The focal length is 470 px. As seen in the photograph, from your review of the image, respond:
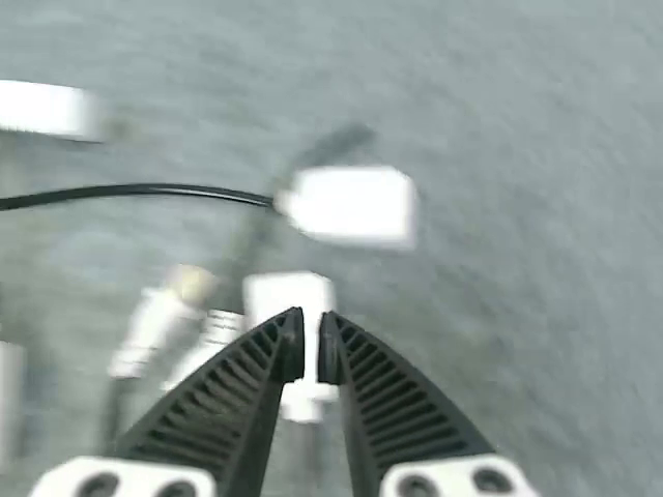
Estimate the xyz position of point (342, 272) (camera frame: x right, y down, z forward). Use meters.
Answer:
(0.008, 0.014, 0.223)

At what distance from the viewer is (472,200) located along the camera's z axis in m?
0.242

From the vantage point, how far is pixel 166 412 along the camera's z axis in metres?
0.089

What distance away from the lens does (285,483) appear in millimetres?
188

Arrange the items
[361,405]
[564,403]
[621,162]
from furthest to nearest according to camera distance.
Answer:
1. [621,162]
2. [564,403]
3. [361,405]

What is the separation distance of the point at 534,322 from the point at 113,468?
19.6cm

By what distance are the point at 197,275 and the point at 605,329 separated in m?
0.192

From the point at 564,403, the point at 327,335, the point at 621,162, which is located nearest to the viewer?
the point at 327,335

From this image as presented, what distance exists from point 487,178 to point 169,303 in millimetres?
171

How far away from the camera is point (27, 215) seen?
22.6 centimetres

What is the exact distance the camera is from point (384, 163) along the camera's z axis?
0.810ft

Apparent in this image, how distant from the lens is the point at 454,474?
7.4 centimetres

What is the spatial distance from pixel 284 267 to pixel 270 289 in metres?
0.027

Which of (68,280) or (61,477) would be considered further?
(68,280)

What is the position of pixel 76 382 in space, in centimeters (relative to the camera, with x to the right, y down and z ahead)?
(-10.4, 5.8, 19.7)

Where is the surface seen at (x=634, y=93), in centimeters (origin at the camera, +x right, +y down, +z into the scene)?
(18.3, -8.9, 28.0)

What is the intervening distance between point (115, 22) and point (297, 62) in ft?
0.348

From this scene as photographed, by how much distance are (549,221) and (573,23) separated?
0.148 meters

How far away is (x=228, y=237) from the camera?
22.5 centimetres

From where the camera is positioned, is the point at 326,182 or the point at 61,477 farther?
the point at 326,182

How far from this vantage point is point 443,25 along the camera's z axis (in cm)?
28.8

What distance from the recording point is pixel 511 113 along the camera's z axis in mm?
265
